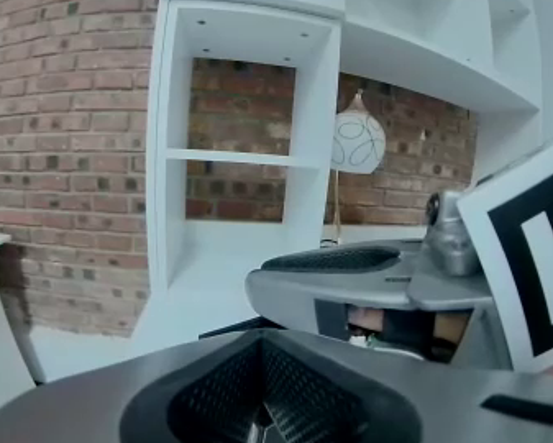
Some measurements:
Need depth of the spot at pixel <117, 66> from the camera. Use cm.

Close to 51.8 cm.

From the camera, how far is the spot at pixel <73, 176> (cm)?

Approximately 57.0 cm.

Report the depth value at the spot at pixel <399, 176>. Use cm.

Around 78.3 cm.

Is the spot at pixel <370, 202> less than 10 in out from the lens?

No

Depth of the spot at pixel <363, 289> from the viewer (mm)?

It's 102 mm away.

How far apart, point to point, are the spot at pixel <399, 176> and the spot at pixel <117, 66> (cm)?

~92.2 cm

